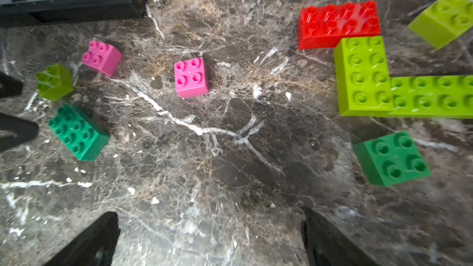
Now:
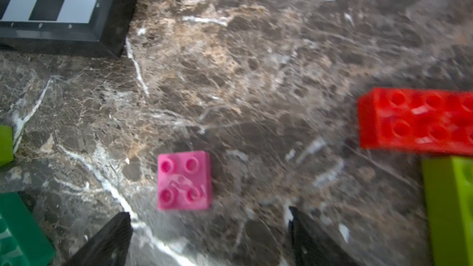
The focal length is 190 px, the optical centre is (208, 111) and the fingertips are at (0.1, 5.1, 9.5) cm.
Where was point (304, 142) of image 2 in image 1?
[265, 51]
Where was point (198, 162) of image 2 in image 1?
[199, 61]
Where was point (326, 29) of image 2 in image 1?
out of view
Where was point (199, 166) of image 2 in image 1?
[199, 62]
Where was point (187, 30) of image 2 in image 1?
out of view
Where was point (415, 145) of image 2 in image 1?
[322, 35]
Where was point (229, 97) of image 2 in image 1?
[217, 32]
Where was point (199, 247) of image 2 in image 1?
[202, 118]
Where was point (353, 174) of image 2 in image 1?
[294, 64]
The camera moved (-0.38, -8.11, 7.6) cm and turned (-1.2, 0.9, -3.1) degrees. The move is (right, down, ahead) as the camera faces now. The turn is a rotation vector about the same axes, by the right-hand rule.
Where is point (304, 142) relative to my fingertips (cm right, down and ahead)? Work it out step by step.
Match in image 1: (265, 51)
Lens distortion: small, but non-square pixels can throw off triangulation
Depth by eye ≈ 12.9 cm
Right of the camera = (x - centre x) * depth / focal length = (304 - 208) * 12.9 / 190 = 6.5 cm
Down from the camera = (y - centre y) * depth / focal length = (142 - 111) * 12.9 / 190 = 2.1 cm
Offset = (right, down, depth) - fingertips = (6.5, 2.1, 12.9) - (0.1, 5.1, 9.5) = (6.4, -3.0, 3.4) cm
Is that point where the fingertips would close? no
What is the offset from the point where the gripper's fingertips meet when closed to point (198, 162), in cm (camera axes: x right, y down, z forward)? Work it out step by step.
Match in image 1: (199, 61)
Lens distortion: small, but non-square pixels can throw off triangulation
Depth by eye ≈ 11.6 cm
Right of the camera ≈ -0.6 cm
Down from the camera ≈ 2.9 cm
Offset = (right, down, depth) - fingertips = (-0.6, 2.9, 11.6) - (0.1, 5.1, 9.5) = (-0.7, -2.2, 2.1) cm
Is that point where the fingertips would close? no
